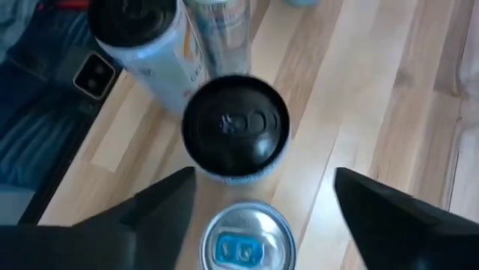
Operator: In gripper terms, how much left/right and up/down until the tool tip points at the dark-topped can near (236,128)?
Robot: Go 14 mm left and 18 mm up.
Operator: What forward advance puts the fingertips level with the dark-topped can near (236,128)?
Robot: Close to 16 mm.
